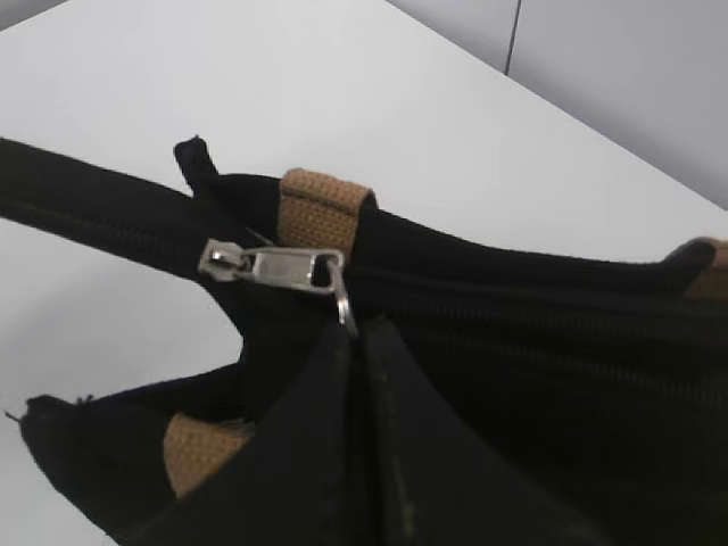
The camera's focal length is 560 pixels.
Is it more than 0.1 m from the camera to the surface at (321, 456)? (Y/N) N
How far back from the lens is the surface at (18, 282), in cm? 39.0 cm
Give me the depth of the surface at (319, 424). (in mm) 80 mm
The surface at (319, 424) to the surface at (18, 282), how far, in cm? 38.9 cm
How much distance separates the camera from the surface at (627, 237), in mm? 387 mm
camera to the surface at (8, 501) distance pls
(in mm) 309 mm
